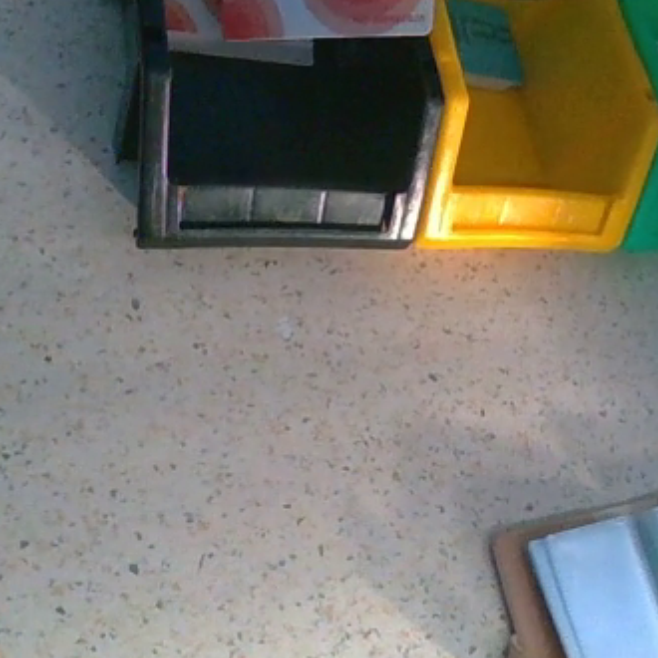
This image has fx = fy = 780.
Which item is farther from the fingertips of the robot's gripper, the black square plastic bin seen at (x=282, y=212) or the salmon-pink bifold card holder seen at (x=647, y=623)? the salmon-pink bifold card holder
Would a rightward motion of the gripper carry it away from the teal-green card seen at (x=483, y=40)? no
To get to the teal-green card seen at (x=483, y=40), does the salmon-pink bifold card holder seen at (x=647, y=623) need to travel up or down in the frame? up
